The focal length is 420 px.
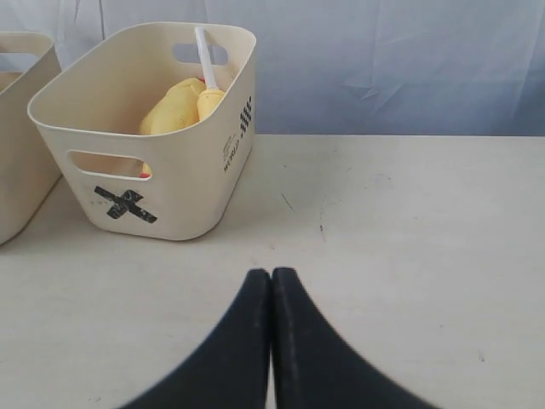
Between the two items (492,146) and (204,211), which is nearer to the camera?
(204,211)

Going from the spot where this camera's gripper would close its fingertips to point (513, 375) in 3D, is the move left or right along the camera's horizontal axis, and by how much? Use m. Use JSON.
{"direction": "right", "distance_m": 0.190}

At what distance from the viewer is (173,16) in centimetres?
63.2

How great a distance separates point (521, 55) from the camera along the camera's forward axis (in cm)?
60.7

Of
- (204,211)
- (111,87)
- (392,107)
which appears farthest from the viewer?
(392,107)

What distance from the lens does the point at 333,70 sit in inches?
25.80

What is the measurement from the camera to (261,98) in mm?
703

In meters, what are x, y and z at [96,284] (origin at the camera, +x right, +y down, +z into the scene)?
(-0.168, 0.094, 0.408)

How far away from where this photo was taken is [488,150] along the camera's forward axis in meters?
0.550

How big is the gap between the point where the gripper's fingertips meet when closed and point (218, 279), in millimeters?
297

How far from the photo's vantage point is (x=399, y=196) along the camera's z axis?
0.488m

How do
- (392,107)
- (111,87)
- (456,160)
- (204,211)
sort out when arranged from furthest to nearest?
(392,107) → (456,160) → (111,87) → (204,211)

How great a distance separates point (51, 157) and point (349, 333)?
1.286 ft

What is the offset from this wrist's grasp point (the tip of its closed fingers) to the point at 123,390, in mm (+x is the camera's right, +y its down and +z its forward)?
(-114, 127, 210)

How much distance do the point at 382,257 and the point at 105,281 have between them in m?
0.274

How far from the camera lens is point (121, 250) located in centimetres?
44.0

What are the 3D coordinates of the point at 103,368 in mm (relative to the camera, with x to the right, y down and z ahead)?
(-136, 148, 344)

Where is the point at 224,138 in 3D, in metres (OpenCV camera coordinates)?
(-0.046, -0.048, 0.413)

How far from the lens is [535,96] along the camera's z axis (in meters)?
0.644

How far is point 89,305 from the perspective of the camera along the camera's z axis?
0.391 meters

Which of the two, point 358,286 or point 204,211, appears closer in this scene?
point 358,286

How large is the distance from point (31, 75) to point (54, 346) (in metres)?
0.278

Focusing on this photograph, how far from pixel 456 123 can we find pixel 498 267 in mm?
345

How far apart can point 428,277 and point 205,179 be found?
0.760 ft

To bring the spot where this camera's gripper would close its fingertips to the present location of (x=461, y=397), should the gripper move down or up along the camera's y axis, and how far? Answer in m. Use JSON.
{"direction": "down", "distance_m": 0.126}

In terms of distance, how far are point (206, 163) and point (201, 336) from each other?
15.3 cm

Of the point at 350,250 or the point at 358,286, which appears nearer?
the point at 358,286
